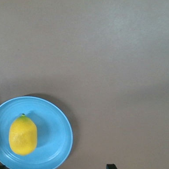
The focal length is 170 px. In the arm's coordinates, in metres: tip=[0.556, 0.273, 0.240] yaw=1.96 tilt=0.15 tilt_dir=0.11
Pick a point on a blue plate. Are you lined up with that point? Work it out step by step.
Blue plate: pixel (54, 131)
Spot straight below the gripper: (66, 104)
Gap right in the picture ~ -0.030 m
Gap up in the picture ~ -0.061 m
Picture right, in the arm's axes = (cos(yaw), sin(yaw)) = (cos(1.96), sin(1.96)) = (-0.379, 0.925)
Picture up, in the arm's axes = (-sin(yaw), cos(yaw)) = (-0.925, -0.379)
Move = gap right * picture right + gap up * picture up = -0.030 * (-0.379, 0.925) + (-0.061) * (-0.925, -0.379) = (0.068, -0.005) m
Goal = tip + move = (0.556, 0.273) + (0.068, -0.005) = (0.624, 0.268) m
Distance to move = sqrt(0.068**2 + (-0.005)**2) = 0.068 m
Lined up (within 0.02 m)? 0.068 >= 0.02, so no
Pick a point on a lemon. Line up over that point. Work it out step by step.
Lemon: pixel (22, 135)
Spot straight below the gripper: (66, 104)
Gap right in the picture ~ -0.089 m
Gap up in the picture ~ -0.049 m
Picture right, in the arm's axes = (cos(yaw), sin(yaw)) = (cos(1.96), sin(1.96)) = (-0.379, 0.925)
Picture up, in the arm's axes = (-sin(yaw), cos(yaw)) = (-0.925, -0.379)
Move = gap right * picture right + gap up * picture up = -0.089 * (-0.379, 0.925) + (-0.049) * (-0.925, -0.379) = (0.079, -0.064) m
Goal = tip + move = (0.556, 0.273) + (0.079, -0.064) = (0.635, 0.209) m
Distance to move = sqrt(0.079**2 + (-0.064)**2) = 0.102 m
Lined up already (within 0.02 m)? 0.102 >= 0.02, so no
